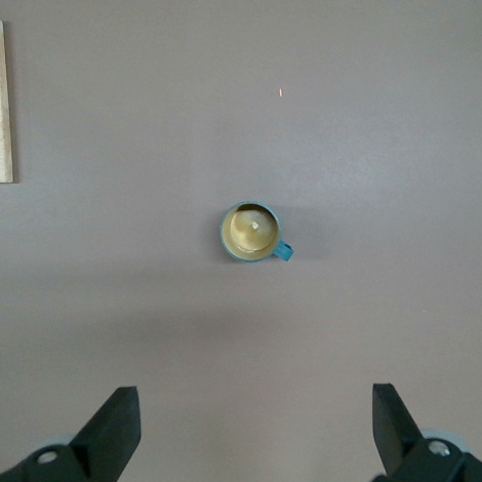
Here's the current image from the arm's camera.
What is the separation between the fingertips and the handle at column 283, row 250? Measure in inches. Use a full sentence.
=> The straight-line distance between the gripper tips and the handle at column 283, row 250 is 17.3 inches.
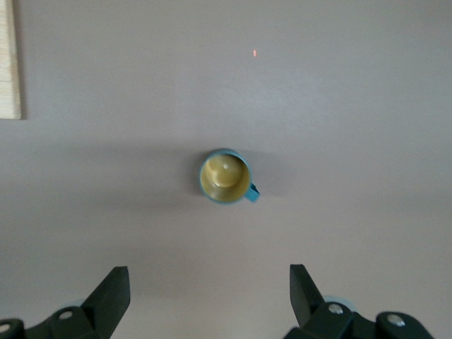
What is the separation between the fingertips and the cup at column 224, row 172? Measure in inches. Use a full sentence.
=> The straight-line distance between the gripper tips and the cup at column 224, row 172 is 13.8 inches.
